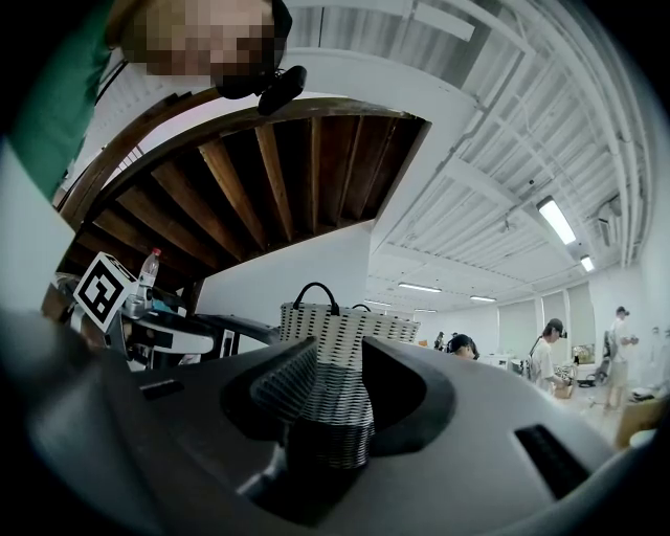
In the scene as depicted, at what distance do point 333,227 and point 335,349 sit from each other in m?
1.586

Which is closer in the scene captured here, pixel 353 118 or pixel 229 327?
pixel 353 118

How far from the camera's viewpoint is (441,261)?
2.745 metres

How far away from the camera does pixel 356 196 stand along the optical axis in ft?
4.984

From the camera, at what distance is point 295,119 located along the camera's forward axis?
65.0cm

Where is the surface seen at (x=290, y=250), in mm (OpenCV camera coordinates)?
(-513, -140, 1647)

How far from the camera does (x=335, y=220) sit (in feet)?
5.600

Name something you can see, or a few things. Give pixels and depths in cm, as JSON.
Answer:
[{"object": "basket", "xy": [335, 326], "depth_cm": 34.8}]

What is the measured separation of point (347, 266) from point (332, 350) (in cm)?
142.2

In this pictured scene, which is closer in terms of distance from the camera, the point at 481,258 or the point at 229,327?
the point at 229,327

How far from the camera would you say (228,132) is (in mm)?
491

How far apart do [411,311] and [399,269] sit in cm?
324.9

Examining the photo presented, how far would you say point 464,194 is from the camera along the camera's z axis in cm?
138.2

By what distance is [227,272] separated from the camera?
147.2cm

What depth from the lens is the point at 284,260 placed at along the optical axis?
5.270 ft

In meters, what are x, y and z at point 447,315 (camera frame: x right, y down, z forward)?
(4.432, 2.113, 5.586)

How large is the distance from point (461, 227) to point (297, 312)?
239.6 cm

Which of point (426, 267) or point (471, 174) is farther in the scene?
point (426, 267)
